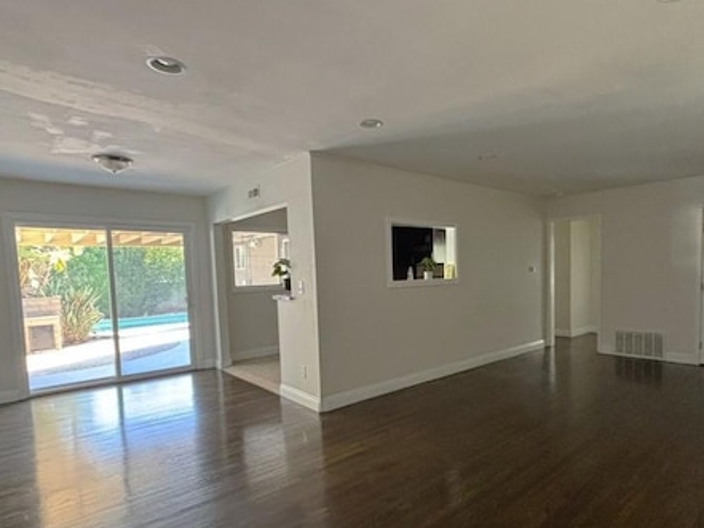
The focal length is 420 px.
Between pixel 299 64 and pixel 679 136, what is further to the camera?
pixel 679 136

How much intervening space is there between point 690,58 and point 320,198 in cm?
321

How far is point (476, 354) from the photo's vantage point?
19.5 ft

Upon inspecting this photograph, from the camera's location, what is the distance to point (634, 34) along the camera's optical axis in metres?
2.11

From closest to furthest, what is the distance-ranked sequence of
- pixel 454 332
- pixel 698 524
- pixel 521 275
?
1. pixel 698 524
2. pixel 454 332
3. pixel 521 275

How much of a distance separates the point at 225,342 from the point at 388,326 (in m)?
3.22

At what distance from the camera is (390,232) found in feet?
16.5

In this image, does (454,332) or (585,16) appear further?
(454,332)

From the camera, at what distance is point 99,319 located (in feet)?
20.6

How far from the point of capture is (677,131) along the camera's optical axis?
358 cm

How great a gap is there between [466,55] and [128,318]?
5.84 meters

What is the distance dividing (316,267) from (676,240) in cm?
516

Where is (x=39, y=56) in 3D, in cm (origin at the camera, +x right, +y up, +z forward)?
(-164, 110, 267)

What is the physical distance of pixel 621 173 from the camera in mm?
5195

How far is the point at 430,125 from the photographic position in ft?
11.9

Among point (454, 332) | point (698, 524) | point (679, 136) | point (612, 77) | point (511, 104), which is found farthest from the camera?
point (454, 332)

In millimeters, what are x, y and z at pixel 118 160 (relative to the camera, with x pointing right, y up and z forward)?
(-2236, 987, 4668)

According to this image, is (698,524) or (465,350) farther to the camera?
(465,350)

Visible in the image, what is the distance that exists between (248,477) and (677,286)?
6.10m

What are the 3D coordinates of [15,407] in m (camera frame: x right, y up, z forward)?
(-3.84, -1.71, 5.41)

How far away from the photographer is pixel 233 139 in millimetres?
4122

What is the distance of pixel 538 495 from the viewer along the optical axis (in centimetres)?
243

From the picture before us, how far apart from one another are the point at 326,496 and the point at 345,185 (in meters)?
3.11
